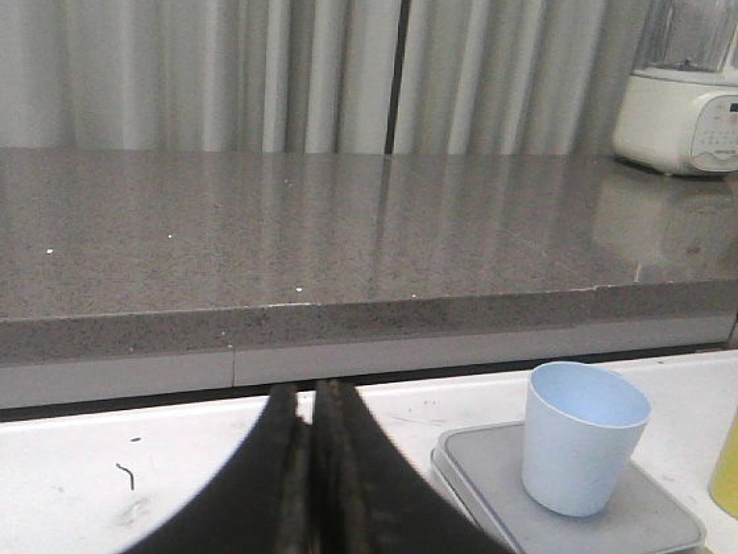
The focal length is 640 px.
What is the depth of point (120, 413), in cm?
57.3
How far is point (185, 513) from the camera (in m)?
0.07
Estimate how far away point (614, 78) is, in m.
1.34
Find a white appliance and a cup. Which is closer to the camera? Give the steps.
White appliance: pixel (678, 118), depth ≈ 115.1 cm
Cup: pixel (575, 457), depth ≈ 40.9 cm
Depths: 40.9 < 115.1
Answer: cup
